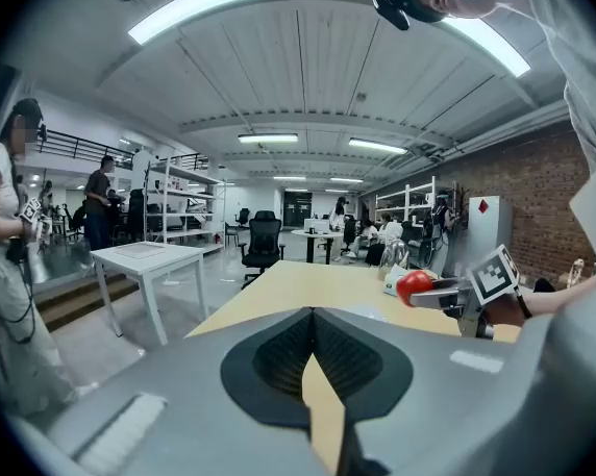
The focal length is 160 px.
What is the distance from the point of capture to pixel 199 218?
171.85 inches

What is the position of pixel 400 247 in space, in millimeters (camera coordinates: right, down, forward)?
(499, 49, 677)

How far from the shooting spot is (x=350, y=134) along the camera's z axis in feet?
9.283

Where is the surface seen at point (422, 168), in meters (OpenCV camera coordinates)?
(3.202, -1.809, 3.153)

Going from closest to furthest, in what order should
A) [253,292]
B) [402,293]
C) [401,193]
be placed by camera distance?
[402,293] < [253,292] < [401,193]

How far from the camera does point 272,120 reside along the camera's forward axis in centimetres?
230.1

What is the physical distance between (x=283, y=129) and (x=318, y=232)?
88.66 inches

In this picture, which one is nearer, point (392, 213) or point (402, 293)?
point (402, 293)

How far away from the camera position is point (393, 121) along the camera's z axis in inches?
81.67

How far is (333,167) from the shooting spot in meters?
4.621

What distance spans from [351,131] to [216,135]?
3029mm

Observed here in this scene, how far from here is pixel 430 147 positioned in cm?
243.1

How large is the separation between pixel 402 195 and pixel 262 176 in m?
4.348

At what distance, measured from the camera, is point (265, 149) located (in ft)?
11.406

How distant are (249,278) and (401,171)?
4852 millimetres

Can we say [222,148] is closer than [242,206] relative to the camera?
Yes

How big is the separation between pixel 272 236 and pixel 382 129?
102.99 inches

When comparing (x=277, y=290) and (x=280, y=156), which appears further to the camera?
(x=280, y=156)

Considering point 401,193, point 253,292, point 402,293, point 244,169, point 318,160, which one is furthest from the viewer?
point 244,169

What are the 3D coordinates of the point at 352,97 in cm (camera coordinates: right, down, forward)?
(76.6, -205.6, 172.8)

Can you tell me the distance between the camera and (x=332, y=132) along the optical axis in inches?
112.19

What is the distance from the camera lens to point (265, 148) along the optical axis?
11.349 ft

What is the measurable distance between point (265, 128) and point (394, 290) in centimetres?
349.6
